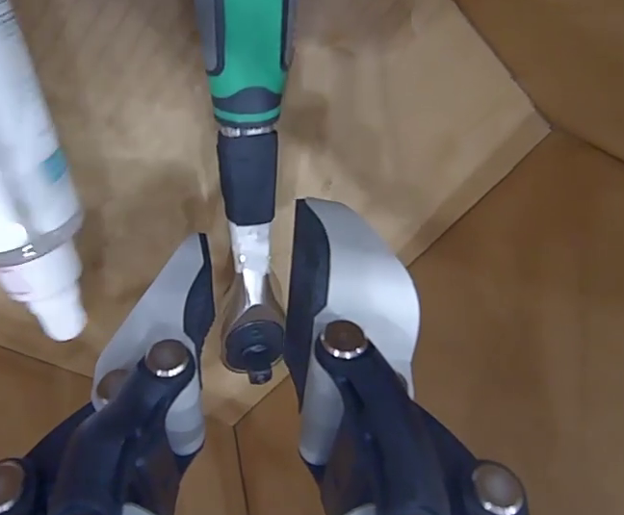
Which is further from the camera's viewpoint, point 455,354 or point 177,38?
point 455,354

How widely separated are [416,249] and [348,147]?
2.64 inches

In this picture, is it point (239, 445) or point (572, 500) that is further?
point (239, 445)

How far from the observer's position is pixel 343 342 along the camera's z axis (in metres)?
0.085

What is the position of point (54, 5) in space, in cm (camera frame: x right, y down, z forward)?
(-7.7, -7.3, 12.3)

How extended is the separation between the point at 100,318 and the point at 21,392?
4.3 cm

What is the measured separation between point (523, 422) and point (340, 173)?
110 mm

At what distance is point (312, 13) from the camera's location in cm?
14.5

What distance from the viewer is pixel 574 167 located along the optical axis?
0.189m

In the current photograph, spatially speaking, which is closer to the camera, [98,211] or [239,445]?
[98,211]

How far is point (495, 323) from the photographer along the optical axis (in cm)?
19.1

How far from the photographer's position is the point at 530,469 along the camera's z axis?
166 millimetres

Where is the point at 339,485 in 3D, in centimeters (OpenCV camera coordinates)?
(0.4, 3.9, 8.2)

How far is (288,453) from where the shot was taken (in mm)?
236

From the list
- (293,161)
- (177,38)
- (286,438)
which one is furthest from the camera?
(286,438)

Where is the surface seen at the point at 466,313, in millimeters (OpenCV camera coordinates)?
(62, 24, 201)

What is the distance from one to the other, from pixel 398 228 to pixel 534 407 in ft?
0.279

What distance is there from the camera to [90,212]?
0.169m

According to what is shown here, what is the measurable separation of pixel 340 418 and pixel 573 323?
0.121 m

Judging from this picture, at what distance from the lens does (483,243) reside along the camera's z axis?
0.205 m

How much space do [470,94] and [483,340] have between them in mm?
96

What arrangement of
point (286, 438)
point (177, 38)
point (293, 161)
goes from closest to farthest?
point (177, 38)
point (293, 161)
point (286, 438)

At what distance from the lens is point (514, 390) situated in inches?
7.03
